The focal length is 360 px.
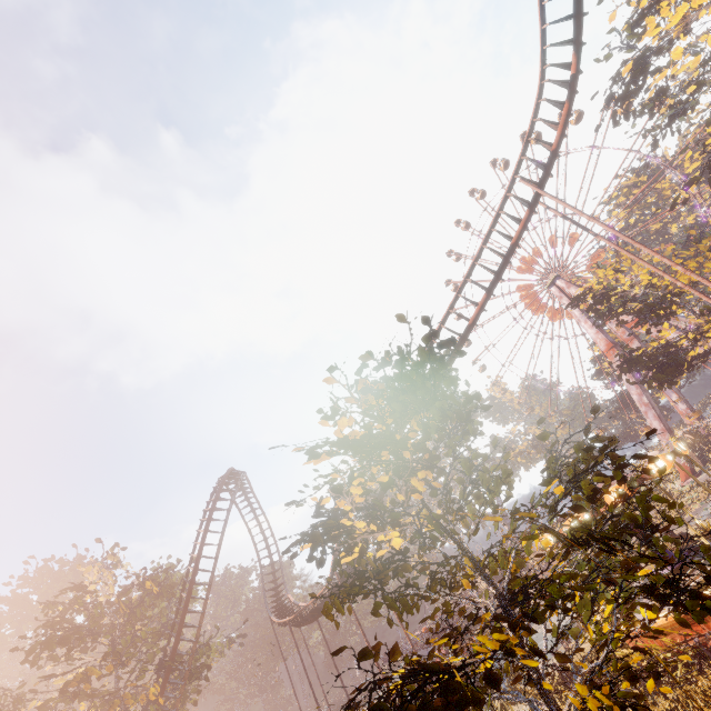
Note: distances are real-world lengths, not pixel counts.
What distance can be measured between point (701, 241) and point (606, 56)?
55.1 ft

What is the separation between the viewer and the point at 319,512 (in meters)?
4.94

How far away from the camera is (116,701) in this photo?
76.2ft

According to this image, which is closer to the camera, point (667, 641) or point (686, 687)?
point (686, 687)

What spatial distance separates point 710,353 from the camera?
29719 mm

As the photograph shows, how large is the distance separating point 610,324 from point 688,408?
13.5 metres

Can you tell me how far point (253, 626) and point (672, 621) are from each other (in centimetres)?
8364

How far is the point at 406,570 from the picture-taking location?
5145mm

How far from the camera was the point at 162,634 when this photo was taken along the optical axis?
27859mm

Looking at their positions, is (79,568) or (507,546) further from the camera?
(507,546)

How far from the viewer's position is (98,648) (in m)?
61.2

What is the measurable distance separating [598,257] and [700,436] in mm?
24342

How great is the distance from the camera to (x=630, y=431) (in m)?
62.7

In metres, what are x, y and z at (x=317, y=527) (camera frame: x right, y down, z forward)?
(-0.57, 2.53, 5.25)

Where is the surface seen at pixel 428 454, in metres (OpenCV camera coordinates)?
(1.01, 1.38, 4.93)

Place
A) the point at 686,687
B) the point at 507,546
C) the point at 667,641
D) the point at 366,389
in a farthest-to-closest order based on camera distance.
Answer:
the point at 507,546 → the point at 667,641 → the point at 686,687 → the point at 366,389

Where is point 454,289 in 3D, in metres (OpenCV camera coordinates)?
(19.04, -12.66, 68.06)

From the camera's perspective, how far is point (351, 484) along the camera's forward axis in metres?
5.20

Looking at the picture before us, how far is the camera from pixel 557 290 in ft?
164

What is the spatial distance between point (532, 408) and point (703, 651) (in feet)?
169

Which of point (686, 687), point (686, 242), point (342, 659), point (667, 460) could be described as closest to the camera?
point (686, 687)

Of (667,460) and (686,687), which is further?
(667,460)

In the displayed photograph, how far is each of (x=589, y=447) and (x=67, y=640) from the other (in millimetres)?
36866
